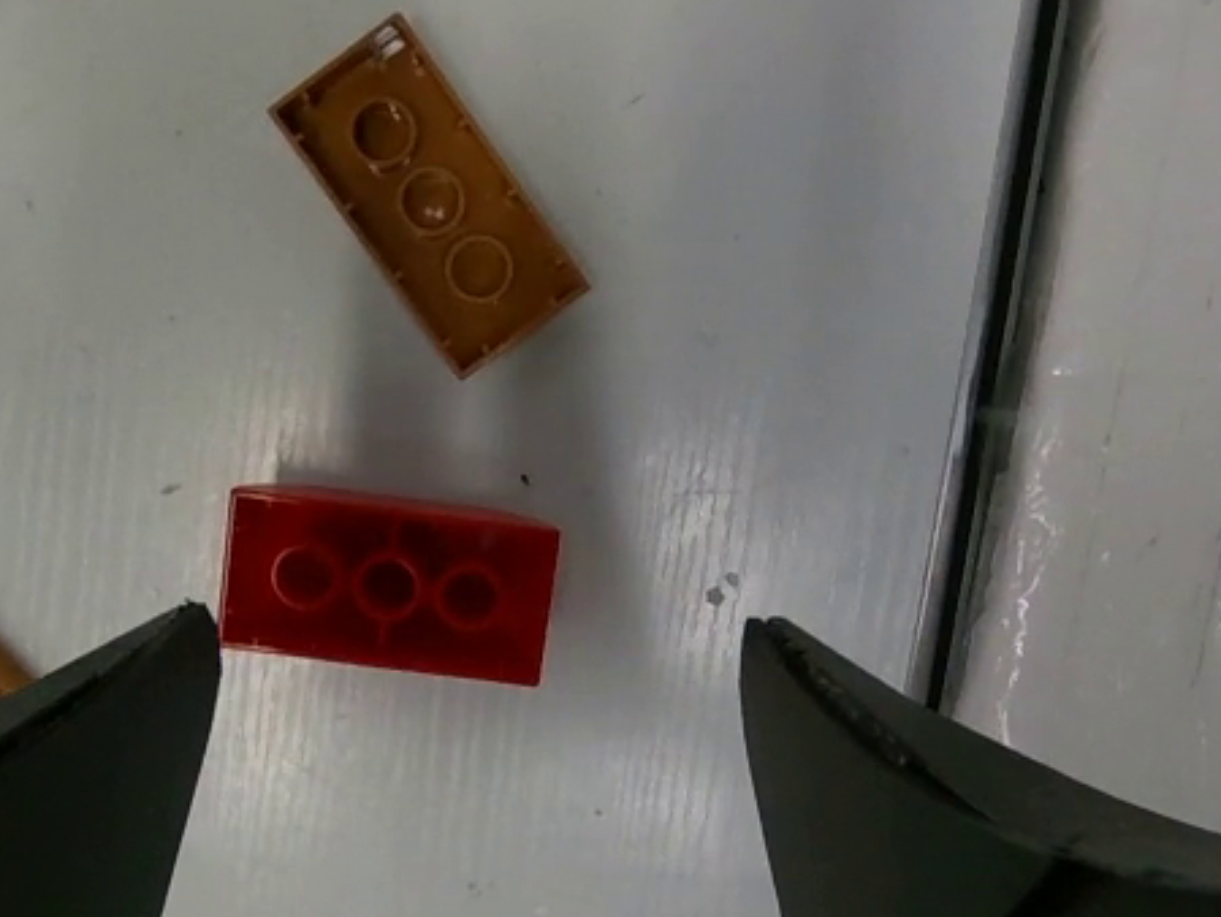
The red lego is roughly 0.033 m across.
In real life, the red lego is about 0.063 m long.
